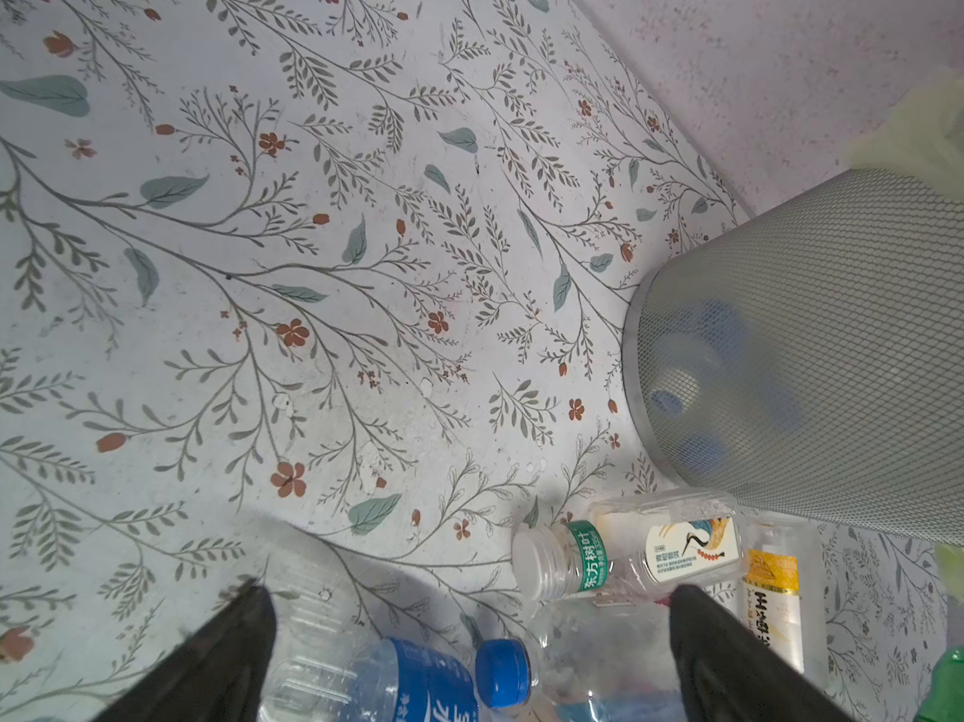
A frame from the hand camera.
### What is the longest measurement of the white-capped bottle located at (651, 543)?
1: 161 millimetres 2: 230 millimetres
1

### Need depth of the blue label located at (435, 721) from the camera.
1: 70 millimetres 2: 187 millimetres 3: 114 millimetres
2

